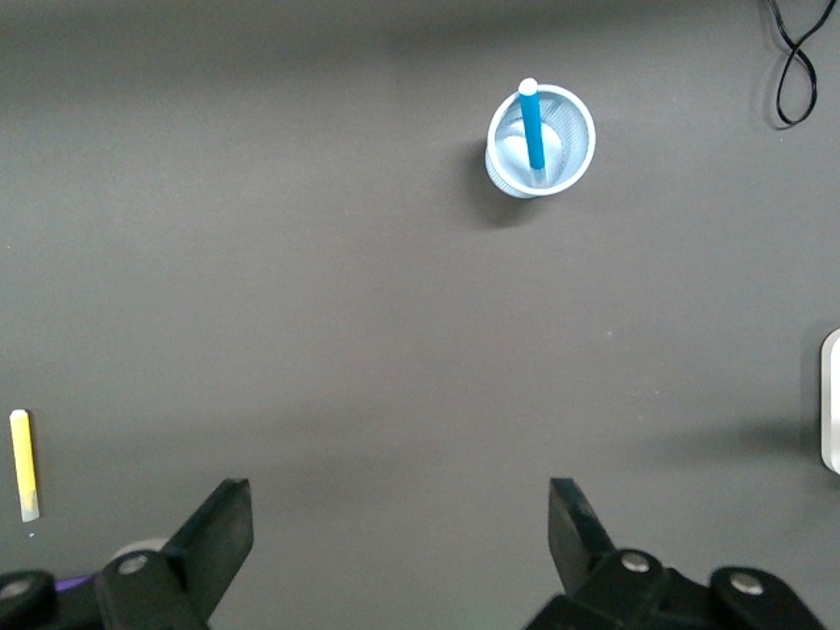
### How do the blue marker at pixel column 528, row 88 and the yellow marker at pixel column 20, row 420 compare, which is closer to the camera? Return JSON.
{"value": "blue marker"}

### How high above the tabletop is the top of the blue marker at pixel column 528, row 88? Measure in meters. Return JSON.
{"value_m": 0.114}

